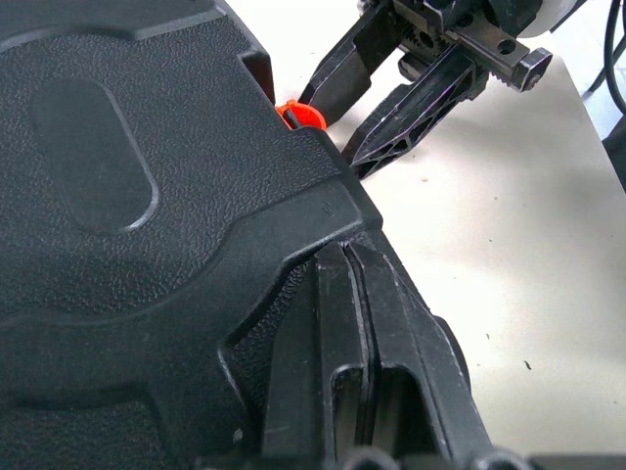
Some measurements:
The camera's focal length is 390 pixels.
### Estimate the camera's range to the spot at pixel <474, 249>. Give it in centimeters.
16.9 cm

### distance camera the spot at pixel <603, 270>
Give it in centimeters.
17.2 cm

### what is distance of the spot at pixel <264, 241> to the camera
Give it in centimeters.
10.2 cm

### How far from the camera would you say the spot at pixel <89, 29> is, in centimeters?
12.8 cm

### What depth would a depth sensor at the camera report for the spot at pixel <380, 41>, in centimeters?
17.1 cm

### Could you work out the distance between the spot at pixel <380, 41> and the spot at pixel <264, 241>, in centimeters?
12.1 cm

